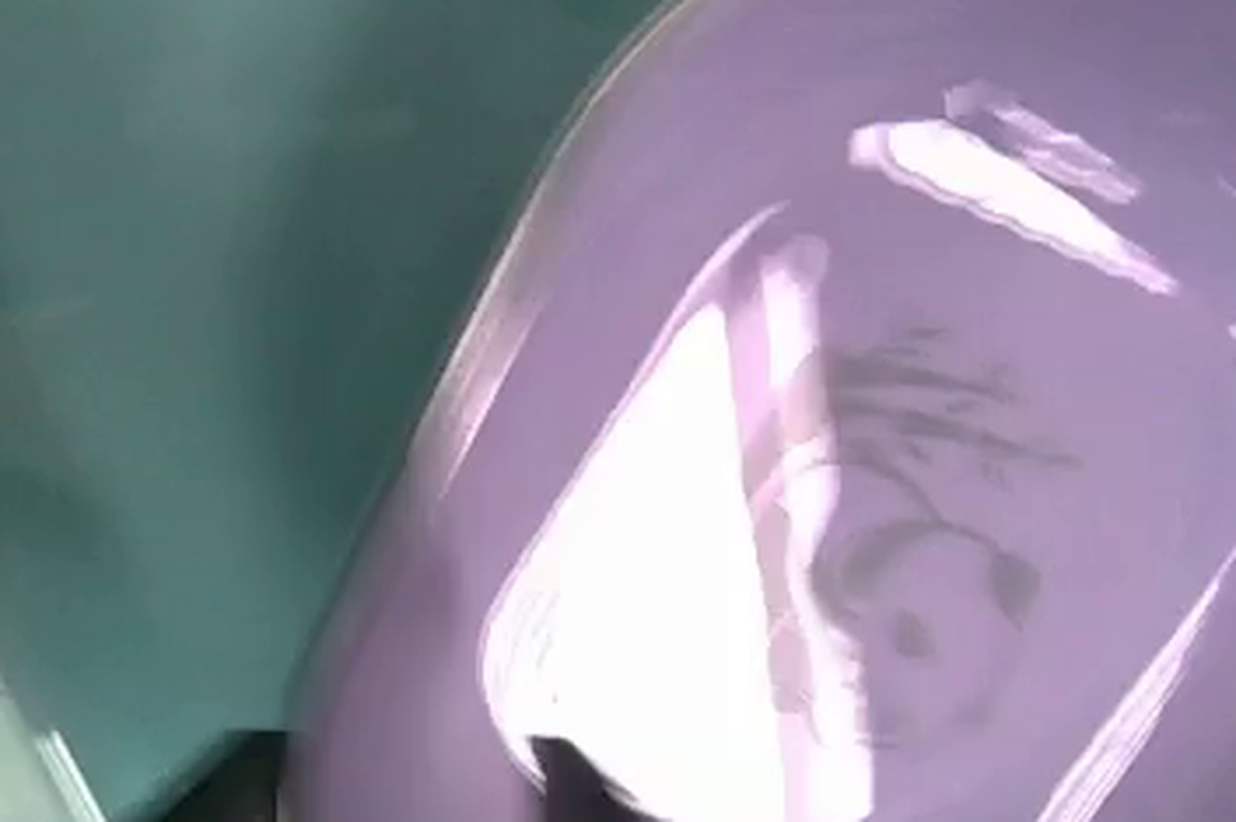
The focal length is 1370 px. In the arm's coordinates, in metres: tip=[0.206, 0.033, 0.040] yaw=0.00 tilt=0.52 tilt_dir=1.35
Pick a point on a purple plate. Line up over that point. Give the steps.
Purple plate: at (996, 431)
Going straight down, the gripper lands at: (384, 649)
Gap right in the image ≈ 0.082 m
Gap up in the image ≈ 0.024 m
Image right, in the arm's axes = (cos(yaw), sin(yaw)) = (cos(0.00), sin(0.00)) = (1.000, 0.000)
Image up, in the arm's axes = (-sin(yaw), cos(yaw)) = (0.000, 1.000)
Move = gap right × image right + gap up × image up = 0.082 × (1.000, 0.000) + 0.024 × (0.000, 1.000) = (0.082, 0.024) m
Target = tip + move = (0.206, 0.033) + (0.082, 0.024) = (0.288, 0.057) m
Distance to move = √(0.082² + 0.024²) = 0.085 m
Lined up to begin with (within 0.02 m)? 0.085 ≥ 0.02, so no
